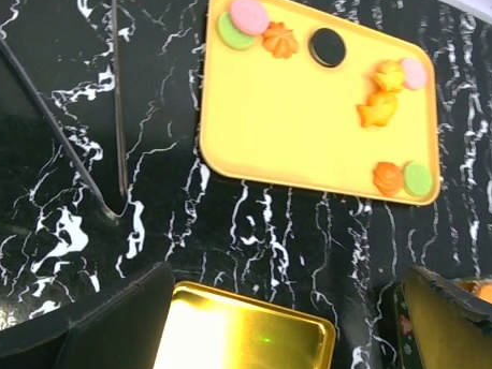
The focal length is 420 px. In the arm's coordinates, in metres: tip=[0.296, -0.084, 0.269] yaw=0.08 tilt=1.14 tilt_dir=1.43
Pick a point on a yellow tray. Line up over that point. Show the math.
Yellow tray: at (281, 123)
Going straight down, the gripper lands at: (165, 298)
Error right in the picture ≈ 0.109 m
Error up in the picture ≈ 0.191 m
Picture right, in the arm's axes = (cos(yaw), sin(yaw)) = (cos(0.08), sin(0.08)) = (0.997, 0.080)
Picture up, in the arm's axes = (-sin(yaw), cos(yaw)) = (-0.080, 0.997)
Move = error right · picture right + error up · picture up = 0.109 · (0.997, 0.080) + 0.191 · (-0.080, 0.997) = (0.093, 0.199) m
Goal = tip + move = (0.296, -0.084) + (0.093, 0.199) = (0.389, 0.115) m
Distance to move = √(0.093² + 0.199²) = 0.220 m
Lined up before moving (within 0.02 m)? 0.220 ≥ 0.02, so no
